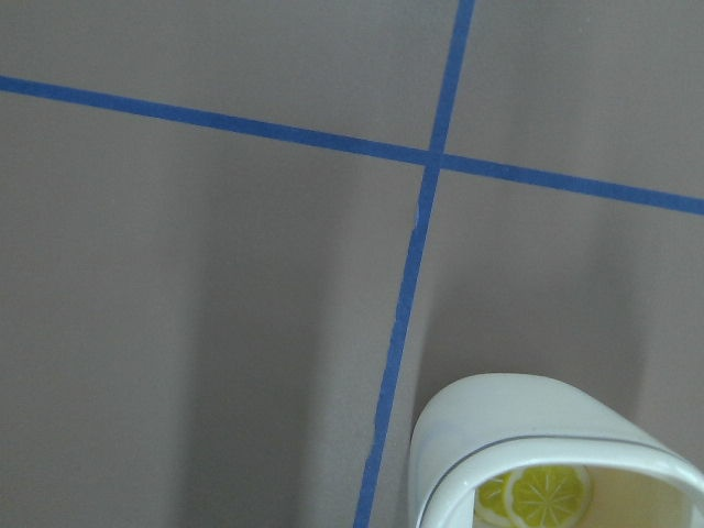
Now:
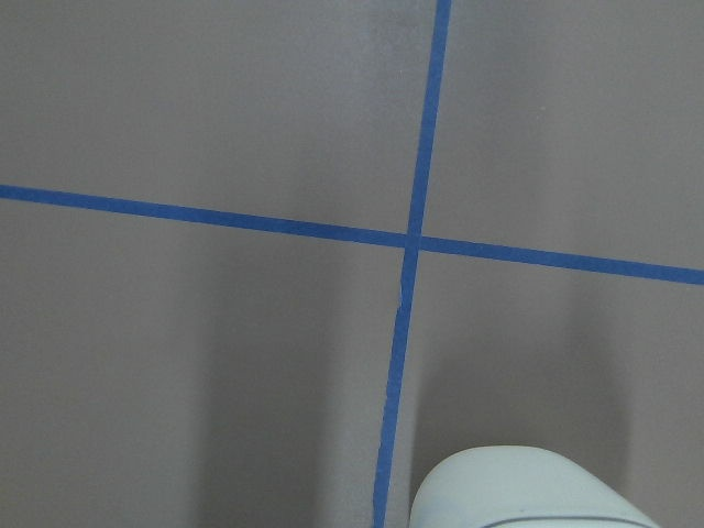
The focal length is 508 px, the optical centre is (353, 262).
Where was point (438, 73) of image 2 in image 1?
out of view
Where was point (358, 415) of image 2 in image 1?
[365, 336]
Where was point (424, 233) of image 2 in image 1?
[447, 151]
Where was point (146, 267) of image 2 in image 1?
[151, 172]
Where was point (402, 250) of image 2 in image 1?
[422, 167]
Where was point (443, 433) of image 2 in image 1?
[451, 359]
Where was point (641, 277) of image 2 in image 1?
[674, 210]
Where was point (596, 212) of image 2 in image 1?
[634, 138]
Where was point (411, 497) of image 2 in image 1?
[414, 419]
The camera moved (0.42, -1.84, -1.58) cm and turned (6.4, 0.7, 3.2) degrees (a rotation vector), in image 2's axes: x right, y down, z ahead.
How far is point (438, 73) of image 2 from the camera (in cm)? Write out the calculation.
In image 1: out of view, so can't triangulate
Estimated depth ≈ 36.0 cm
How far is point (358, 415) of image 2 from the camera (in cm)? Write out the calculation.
In image 1: (365, 336)
Lens distortion: small
Corrected for the turn = (365, 336) rotated by (-6.4, -0.7, -3.2) degrees = (365, 394)
Shift in y = 394 - 415 = -21 px
Pixels from centre = 394 - 262 = 132 px
Depth = (focal length · move down - pixels from centre · move ahead) / shift = (508 · (-1.84) - 132 · (-1.58)) / (-21) = (-934.72 - (-208.56)) / (-21) = -726.16 / (-21) = 34.6 cm
